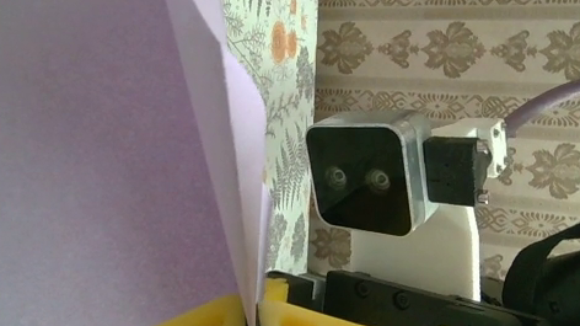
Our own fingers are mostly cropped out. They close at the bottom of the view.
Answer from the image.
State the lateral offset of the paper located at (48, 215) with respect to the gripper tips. Left 7.2 cm
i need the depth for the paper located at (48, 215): 15.8 cm
